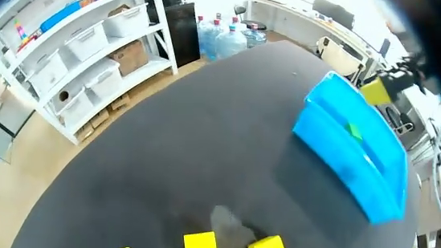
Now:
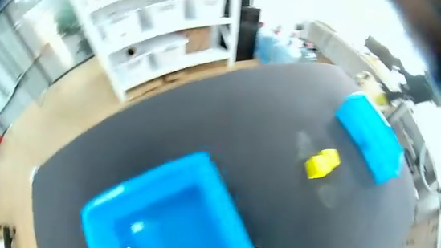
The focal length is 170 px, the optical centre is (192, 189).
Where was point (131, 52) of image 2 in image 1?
[65, 95]
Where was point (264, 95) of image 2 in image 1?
[154, 152]
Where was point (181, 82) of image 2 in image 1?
[127, 108]
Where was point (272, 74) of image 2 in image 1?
[175, 97]
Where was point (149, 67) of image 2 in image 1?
[89, 102]
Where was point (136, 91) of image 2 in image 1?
[85, 131]
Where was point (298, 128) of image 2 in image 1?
[212, 202]
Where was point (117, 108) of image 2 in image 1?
[72, 154]
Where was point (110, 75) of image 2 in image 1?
[54, 124]
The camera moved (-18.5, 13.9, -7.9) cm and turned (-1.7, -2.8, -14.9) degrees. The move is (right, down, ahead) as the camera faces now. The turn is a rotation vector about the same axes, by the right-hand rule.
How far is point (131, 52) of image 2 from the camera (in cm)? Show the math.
In image 1: (65, 95)
Lens distortion: too large to triangulate
Depth by eye ~ 88.5 cm
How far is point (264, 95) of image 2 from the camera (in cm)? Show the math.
In image 1: (154, 152)
Lens distortion: too large to triangulate
Depth by eye ~ 30.6 cm
